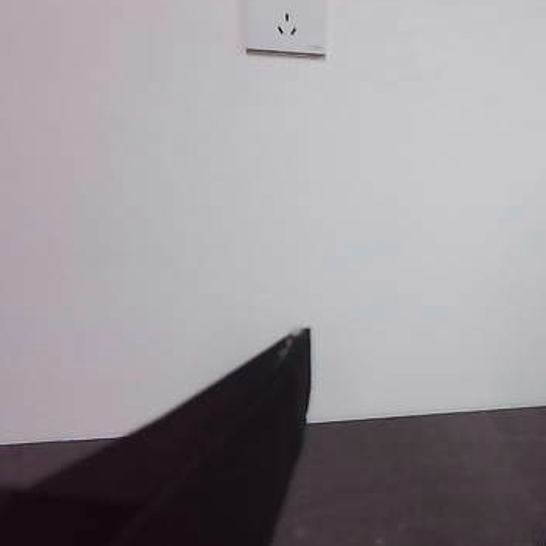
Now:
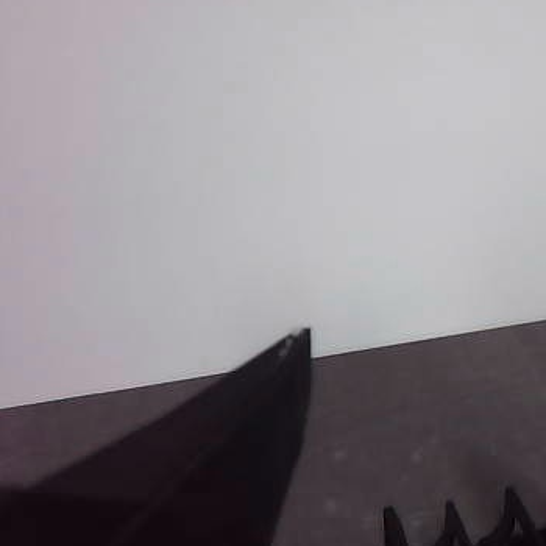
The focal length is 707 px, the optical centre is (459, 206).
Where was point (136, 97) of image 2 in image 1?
[143, 147]
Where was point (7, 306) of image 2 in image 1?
out of view
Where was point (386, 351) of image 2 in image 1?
[358, 425]
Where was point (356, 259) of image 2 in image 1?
[340, 328]
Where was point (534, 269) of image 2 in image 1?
[516, 354]
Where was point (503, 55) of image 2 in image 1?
[506, 142]
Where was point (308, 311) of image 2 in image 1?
hidden
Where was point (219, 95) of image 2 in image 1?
[225, 153]
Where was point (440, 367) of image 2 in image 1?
[413, 447]
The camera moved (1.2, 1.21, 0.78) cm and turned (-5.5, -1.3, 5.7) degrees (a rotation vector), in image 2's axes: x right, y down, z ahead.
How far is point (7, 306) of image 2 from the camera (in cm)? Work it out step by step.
In image 1: out of view, so can't triangulate
Depth ≈ 78.9 cm
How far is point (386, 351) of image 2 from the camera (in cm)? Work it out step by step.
In image 1: (358, 425)
Lens distortion: small
Without the rotation = (358, 425) rotated by (5.5, 1.3, -5.7) degrees = (395, 360)
Parallax in x = 395 − 386 = 9 px, too small to triangulate
Depth ≈ 93.6 cm
